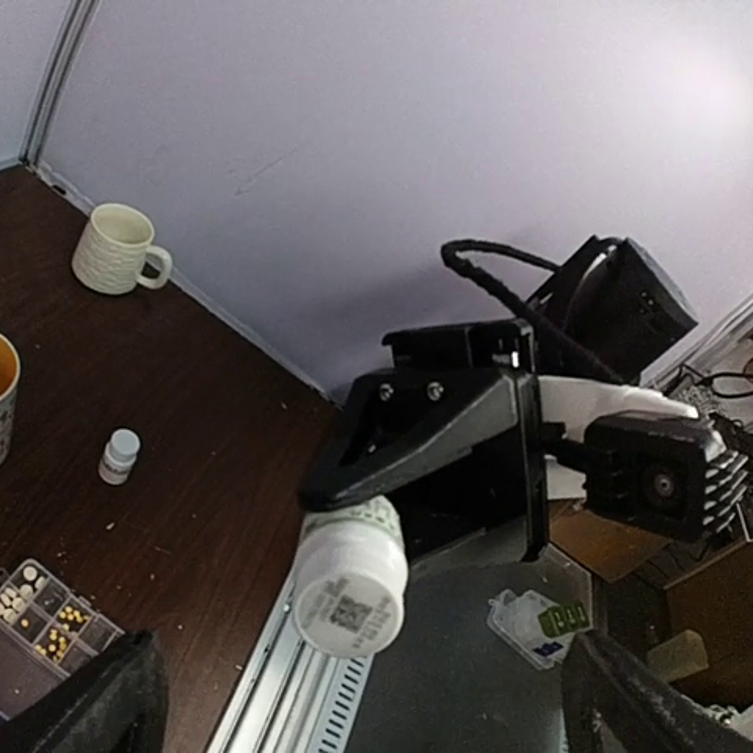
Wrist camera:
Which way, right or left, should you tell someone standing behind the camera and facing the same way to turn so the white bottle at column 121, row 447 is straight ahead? left
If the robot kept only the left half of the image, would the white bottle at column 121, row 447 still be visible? yes
